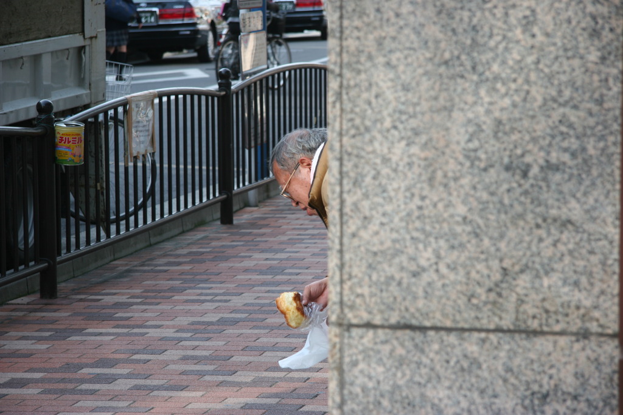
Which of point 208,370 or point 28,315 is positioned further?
point 28,315

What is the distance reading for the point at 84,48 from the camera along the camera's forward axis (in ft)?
44.6

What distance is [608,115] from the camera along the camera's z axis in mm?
4070

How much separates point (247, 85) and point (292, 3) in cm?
3819

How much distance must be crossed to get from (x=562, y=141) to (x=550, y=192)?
4.6 inches

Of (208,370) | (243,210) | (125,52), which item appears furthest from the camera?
(125,52)

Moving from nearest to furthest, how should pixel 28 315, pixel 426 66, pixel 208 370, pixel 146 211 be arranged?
pixel 426 66, pixel 208 370, pixel 28 315, pixel 146 211

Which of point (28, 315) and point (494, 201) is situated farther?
point (28, 315)

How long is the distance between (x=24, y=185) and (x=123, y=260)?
2757 mm

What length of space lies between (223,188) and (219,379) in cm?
709

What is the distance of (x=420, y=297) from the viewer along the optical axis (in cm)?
433

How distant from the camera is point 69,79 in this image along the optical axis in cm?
1337

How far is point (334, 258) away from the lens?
4.38 m

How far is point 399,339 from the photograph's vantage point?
4.39 meters

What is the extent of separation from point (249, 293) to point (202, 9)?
1248 inches

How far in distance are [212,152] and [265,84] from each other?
1.70m

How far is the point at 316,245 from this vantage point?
14.2 meters

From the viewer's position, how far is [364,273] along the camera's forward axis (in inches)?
172

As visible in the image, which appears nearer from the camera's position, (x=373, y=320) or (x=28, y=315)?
(x=373, y=320)

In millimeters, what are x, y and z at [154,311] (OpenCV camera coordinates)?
(-913, 602, 11008)

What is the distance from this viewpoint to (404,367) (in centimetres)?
440

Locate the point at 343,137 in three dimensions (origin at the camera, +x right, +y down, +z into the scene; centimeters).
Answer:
(7, -16, 430)

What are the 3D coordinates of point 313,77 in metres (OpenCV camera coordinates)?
(0.02, -1.29, 18.81)
